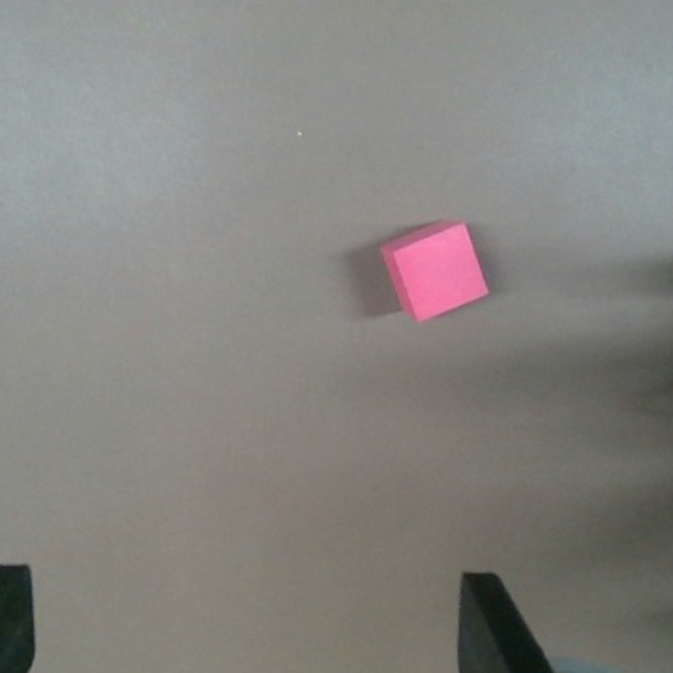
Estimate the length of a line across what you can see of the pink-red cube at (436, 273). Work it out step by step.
True size ≈ 6.5 cm
Edge pixels: (420, 231), (451, 309)
Size in pixels = sqrt((451 - 420)^2 + (309 - 231)^2) = 84 px
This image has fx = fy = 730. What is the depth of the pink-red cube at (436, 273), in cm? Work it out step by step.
Distance = focal length * true size / size in pixels = 730 * 6.5 / 84 = 56.5 cm
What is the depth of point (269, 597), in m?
0.67
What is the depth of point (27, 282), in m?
0.61
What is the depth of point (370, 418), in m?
0.64
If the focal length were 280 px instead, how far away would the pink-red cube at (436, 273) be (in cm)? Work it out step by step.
Distance = focal length * true size / size in pixels = 280 * 6.5 / 84 = 21.7 cm
